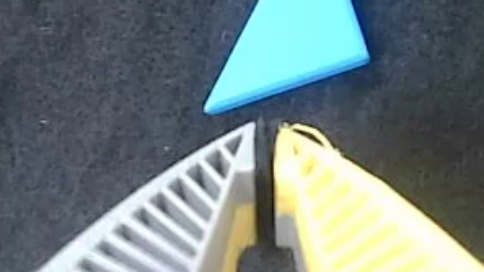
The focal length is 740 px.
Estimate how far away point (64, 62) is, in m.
0.16
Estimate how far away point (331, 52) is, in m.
0.14
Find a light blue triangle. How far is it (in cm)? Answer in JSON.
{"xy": [295, 20], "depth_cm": 14.0}
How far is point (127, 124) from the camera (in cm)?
15.2
